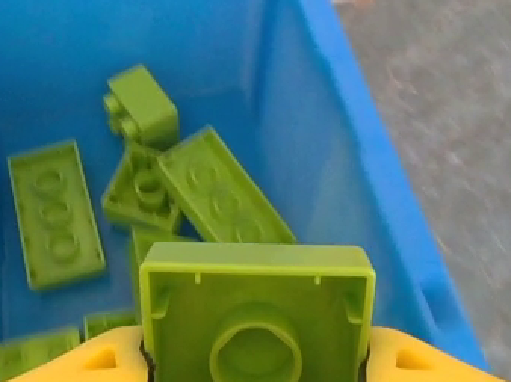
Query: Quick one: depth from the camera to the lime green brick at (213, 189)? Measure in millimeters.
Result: Around 248 mm.
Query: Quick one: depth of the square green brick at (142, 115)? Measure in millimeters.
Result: Around 263 mm.
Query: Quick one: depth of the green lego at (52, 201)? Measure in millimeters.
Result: Around 259 mm.
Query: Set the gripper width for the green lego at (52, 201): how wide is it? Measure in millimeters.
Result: 32 mm wide.
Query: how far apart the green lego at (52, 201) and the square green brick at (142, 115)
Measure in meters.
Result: Approximately 0.054 m.
